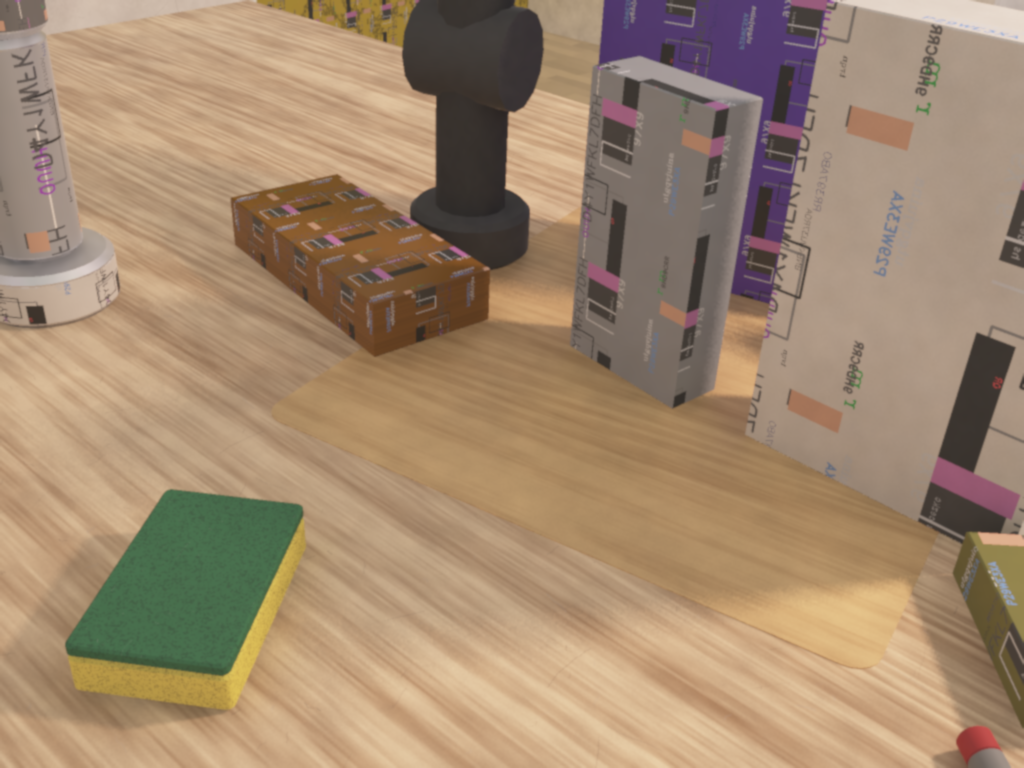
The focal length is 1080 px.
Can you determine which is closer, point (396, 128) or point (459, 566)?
point (459, 566)

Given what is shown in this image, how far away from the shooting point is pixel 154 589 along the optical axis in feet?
1.45

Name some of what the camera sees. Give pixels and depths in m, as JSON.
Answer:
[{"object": "sponge", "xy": [189, 600], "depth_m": 0.437}, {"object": "can", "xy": [60, 286], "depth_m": 0.654}]

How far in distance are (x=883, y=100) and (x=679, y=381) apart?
0.640ft

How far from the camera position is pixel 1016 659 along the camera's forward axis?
440mm

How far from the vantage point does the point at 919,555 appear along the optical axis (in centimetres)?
51.9

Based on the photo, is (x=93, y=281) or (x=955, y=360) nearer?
(x=955, y=360)

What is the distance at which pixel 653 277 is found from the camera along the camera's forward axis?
0.60m

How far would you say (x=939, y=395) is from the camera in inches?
19.92

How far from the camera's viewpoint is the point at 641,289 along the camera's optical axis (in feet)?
1.99

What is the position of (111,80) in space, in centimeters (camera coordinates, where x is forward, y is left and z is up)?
(108.9, 40.3, 30.5)

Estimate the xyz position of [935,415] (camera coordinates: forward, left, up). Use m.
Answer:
(0.511, -0.200, -0.015)

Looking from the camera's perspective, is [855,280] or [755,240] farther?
[755,240]

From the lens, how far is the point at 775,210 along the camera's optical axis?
701 millimetres

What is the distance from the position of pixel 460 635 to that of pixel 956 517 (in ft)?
0.81

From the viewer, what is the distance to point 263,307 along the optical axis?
701mm

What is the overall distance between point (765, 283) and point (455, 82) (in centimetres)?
24.4

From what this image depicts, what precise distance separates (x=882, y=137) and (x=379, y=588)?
300 mm
